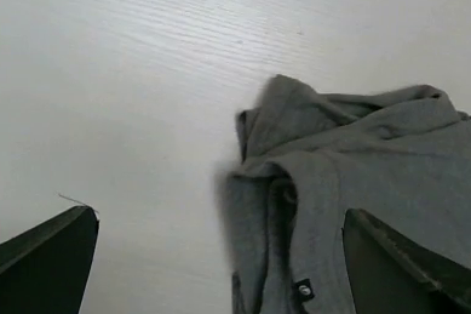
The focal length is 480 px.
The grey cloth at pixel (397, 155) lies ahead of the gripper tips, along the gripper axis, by 20.7 centimeters.
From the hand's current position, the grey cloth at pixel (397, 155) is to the right.
